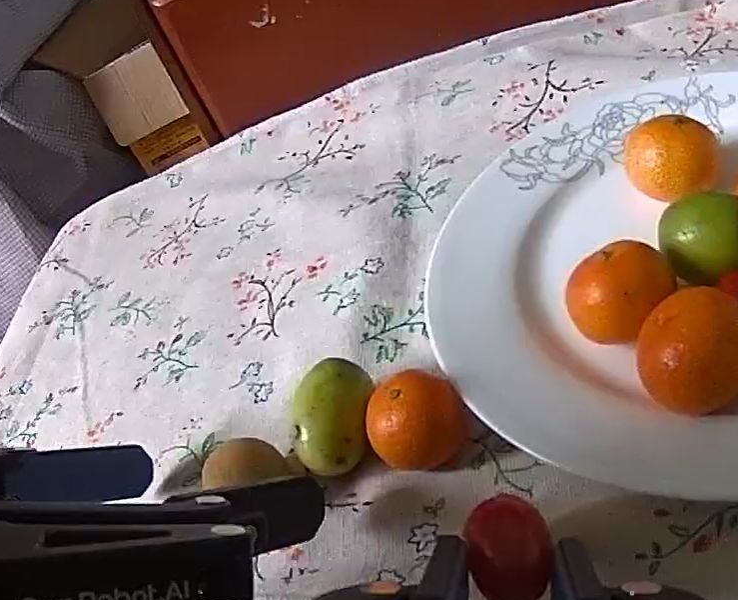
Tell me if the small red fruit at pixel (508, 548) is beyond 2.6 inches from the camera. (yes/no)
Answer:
yes
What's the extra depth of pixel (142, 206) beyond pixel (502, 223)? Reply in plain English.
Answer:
The gap is 6.9 inches.
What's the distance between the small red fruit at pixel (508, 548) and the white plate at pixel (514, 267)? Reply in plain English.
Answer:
5.3 inches
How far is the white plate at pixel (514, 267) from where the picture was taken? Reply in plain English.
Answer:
About 9.7 inches.
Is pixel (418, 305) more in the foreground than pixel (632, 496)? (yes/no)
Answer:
no
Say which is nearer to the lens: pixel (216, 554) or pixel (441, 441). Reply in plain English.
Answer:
That's pixel (216, 554).
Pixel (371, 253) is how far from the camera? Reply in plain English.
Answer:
I'd estimate 11.7 inches.
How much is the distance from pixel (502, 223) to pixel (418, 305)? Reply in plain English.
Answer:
Approximately 1.7 inches.
